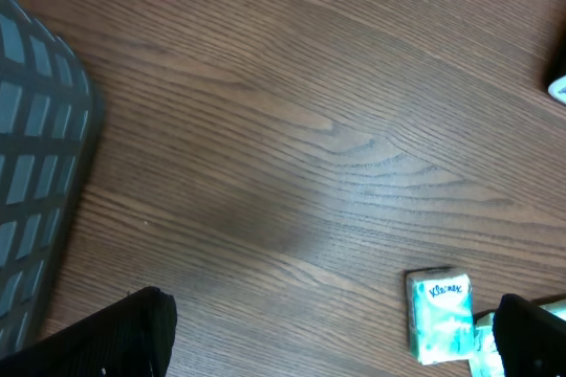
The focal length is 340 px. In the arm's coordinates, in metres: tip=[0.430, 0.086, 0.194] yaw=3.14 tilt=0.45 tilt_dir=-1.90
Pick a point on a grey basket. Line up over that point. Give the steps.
Grey basket: pixel (47, 98)
Where the gripper would land: (294, 221)
Gap right in the image ≈ -0.137 m
Gap up in the image ≈ 0.079 m
Image right, in the arm's axes = (cos(yaw), sin(yaw)) = (cos(3.14), sin(3.14)) = (-1.000, 0.002)
Image up, in the arm's axes = (-sin(yaw), cos(yaw)) = (-0.002, -1.000)
Move = gap right × image right + gap up × image up = -0.137 × (-1.000, 0.002) + 0.079 × (-0.002, -1.000) = (0.137, -0.079) m
New position = tip + move = (0.430, 0.086) + (0.137, -0.079) = (0.567, 0.007) m
Length of the move = √(0.137² + (-0.079)²) = 0.158 m
Lined up already (within 0.02 m)? 0.158 ≥ 0.02, so no
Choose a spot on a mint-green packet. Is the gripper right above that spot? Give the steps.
Mint-green packet: pixel (438, 287)
Where the gripper would land: (294, 221)
Gap right in the image ≈ 0.119 m
Gap up in the image ≈ -0.054 m
Image right, in the arm's axes = (cos(yaw), sin(yaw)) = (cos(3.14), sin(3.14)) = (-1.000, 0.002)
Image up, in the arm's axes = (-sin(yaw), cos(yaw)) = (-0.002, -1.000)
Move = gap right × image right + gap up × image up = 0.119 × (-1.000, 0.002) + (-0.054) × (-0.002, -1.000) = (-0.119, 0.054) m
New position = tip + move = (0.430, 0.086) + (-0.119, 0.054) = (0.311, 0.140) m
Length of the move = √((-0.119)² + 0.054²) = 0.131 m
Lined up (within 0.02 m)? 0.131 ≥ 0.02, so no
